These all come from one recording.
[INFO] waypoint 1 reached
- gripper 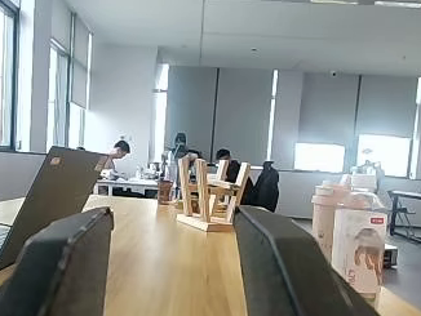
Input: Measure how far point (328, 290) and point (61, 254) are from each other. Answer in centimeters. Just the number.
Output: 4.5
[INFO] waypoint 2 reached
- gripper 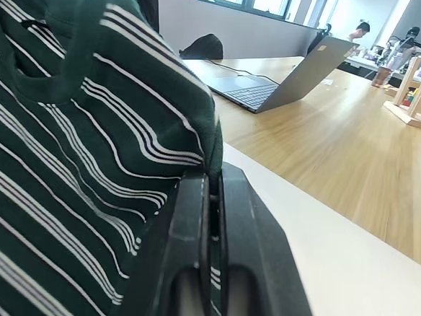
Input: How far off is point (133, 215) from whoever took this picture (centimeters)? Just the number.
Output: 12.9
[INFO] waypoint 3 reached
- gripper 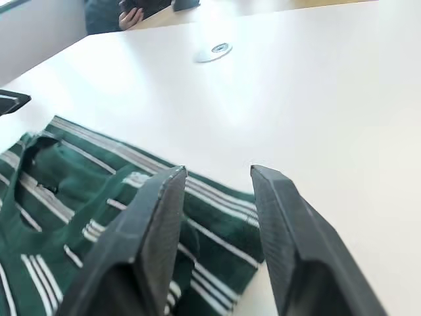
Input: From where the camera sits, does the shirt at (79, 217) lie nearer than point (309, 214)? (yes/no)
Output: no
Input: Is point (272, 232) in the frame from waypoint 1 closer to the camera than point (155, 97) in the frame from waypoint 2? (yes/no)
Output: yes
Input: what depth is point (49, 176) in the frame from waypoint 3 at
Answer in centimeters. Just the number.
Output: 21.9
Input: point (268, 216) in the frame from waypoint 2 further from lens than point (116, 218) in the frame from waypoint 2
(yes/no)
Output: no
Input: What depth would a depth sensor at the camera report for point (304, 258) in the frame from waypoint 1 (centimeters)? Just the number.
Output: 6.8
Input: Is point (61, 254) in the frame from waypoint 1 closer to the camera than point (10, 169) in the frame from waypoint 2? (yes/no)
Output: yes
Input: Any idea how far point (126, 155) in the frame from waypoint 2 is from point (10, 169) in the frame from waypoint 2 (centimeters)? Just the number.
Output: 10.7
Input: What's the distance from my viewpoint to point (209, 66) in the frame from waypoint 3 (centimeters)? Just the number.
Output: 28.4
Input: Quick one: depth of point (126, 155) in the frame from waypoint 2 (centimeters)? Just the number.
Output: 10.7
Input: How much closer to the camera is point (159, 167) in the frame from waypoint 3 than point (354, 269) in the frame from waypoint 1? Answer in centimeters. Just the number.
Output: 40.9
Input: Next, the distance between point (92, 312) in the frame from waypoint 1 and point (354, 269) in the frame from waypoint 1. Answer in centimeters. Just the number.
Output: 58.6
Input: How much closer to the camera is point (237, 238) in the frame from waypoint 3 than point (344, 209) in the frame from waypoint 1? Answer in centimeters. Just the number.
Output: 49.1
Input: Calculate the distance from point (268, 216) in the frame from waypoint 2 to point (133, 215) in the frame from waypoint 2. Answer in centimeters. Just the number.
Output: 9.1
